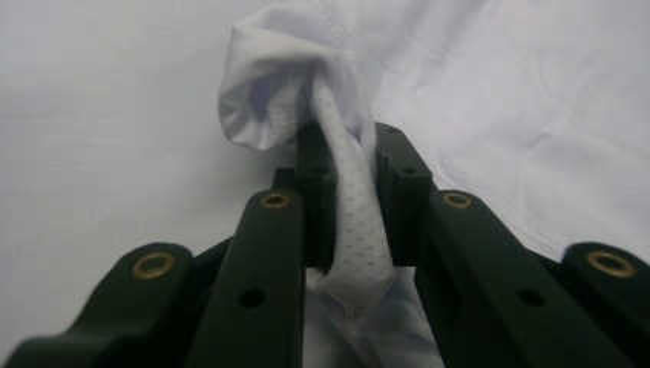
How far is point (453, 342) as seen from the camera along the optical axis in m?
0.064

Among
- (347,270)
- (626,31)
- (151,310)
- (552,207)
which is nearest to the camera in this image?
(151,310)

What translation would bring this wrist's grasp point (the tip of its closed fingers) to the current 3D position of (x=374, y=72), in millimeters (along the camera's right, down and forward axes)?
(14, -38, 18)

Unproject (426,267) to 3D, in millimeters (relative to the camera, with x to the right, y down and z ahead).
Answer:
(24, 19, 78)

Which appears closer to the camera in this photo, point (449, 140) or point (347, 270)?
point (347, 270)

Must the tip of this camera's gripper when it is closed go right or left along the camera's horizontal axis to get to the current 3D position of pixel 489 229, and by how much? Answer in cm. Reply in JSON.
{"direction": "right", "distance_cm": 2.9}

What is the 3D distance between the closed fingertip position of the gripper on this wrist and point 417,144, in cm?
3.2

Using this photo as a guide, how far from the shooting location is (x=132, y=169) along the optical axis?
10.3 cm

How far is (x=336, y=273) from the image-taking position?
0.256ft

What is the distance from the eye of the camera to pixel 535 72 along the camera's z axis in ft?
0.436

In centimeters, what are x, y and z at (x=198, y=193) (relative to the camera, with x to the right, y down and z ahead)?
(-3.9, 0.3, 10.3)

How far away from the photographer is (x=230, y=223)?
0.334 ft

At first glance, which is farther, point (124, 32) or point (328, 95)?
point (124, 32)

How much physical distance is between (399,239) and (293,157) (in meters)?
0.042

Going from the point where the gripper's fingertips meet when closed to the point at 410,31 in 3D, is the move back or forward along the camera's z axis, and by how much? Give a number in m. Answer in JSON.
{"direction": "forward", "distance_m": 0.026}

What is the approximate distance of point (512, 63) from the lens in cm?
13.4

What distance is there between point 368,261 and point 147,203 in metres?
0.069

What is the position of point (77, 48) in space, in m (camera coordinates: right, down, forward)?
(-0.085, -0.047, 0.114)

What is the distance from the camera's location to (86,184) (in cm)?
9.9

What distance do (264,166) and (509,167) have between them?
3.34 inches

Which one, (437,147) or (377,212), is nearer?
(377,212)

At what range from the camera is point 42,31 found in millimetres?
114

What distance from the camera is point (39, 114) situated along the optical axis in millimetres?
104

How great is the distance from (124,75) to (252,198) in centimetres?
7.5

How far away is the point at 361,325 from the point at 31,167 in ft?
0.349

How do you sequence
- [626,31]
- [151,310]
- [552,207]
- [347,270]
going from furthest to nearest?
[626,31], [552,207], [347,270], [151,310]

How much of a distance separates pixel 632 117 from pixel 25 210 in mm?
210
